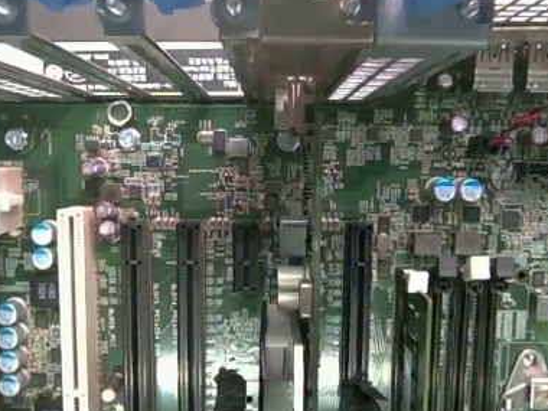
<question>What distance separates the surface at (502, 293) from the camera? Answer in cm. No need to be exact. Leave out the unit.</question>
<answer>20</answer>
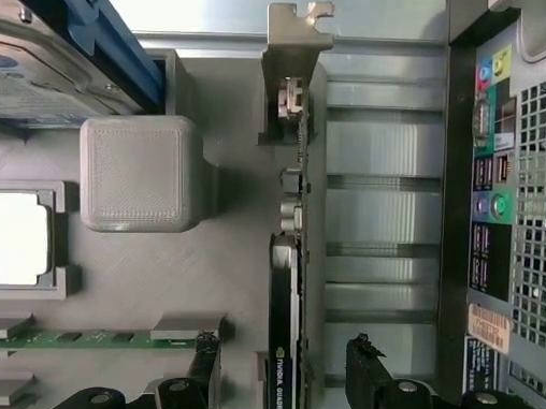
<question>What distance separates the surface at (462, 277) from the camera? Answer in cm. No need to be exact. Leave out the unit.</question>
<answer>24</answer>
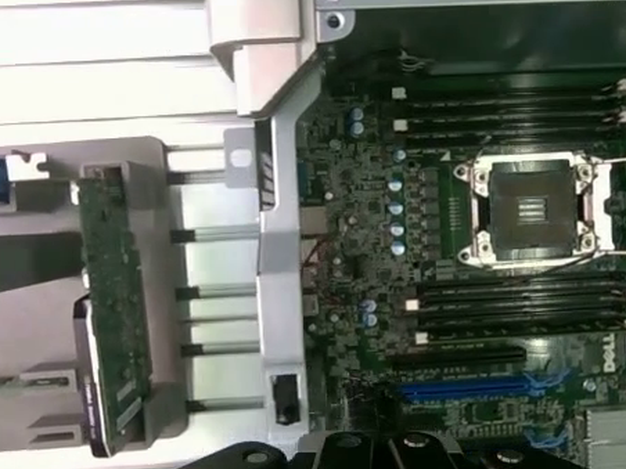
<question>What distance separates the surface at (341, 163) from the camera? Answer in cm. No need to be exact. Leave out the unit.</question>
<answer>36</answer>
